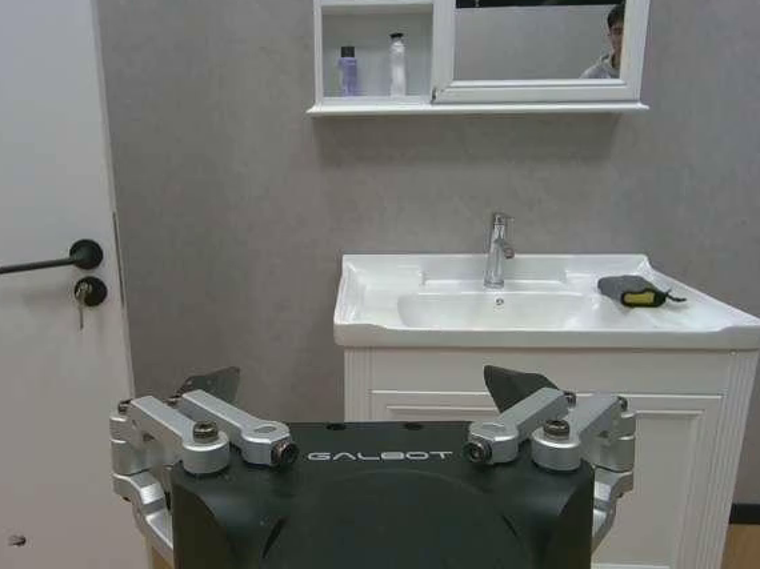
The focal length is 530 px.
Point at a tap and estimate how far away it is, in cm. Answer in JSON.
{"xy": [500, 249], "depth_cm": 133.3}
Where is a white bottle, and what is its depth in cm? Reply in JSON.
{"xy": [396, 48], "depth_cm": 126.1}
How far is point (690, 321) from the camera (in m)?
1.066
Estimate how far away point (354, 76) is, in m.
1.273
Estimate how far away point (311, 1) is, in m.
1.307
